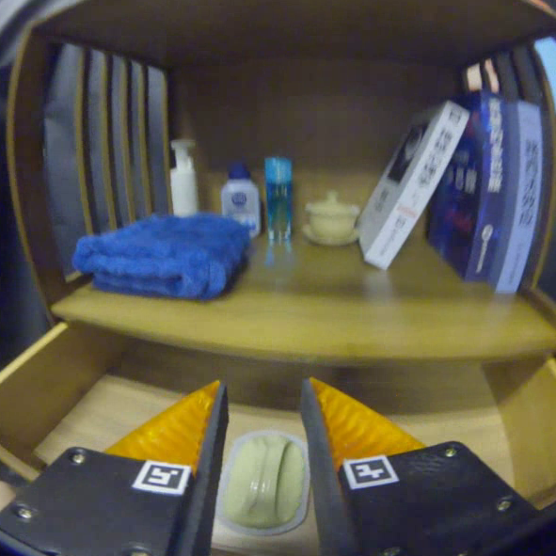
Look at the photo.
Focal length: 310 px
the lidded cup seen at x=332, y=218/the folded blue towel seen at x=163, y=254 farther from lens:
the lidded cup
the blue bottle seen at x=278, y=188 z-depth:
0.43m
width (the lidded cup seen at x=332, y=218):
0.08m
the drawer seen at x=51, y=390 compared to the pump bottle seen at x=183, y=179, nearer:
the drawer
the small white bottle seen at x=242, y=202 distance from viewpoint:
0.46m
